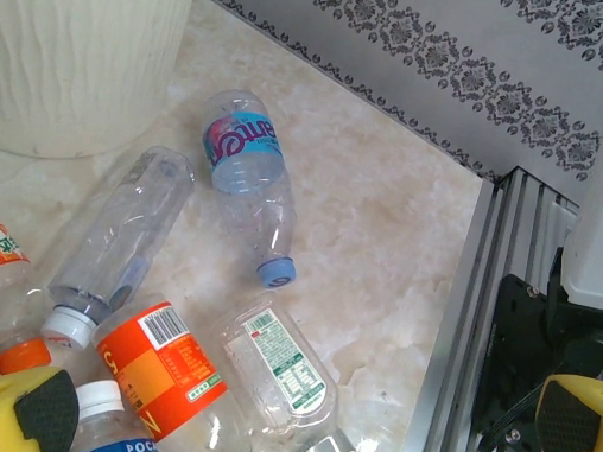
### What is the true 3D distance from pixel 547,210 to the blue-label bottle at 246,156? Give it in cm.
~46.5 centimetres

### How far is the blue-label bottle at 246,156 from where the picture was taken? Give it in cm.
The blue-label bottle at 246,156 sits about 41.8 centimetres away.

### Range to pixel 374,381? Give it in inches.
Estimated at 16.4 inches.

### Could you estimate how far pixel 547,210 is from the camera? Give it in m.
0.655 metres, roughly.

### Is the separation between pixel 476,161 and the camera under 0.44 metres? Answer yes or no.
no

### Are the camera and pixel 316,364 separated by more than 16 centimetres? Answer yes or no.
yes

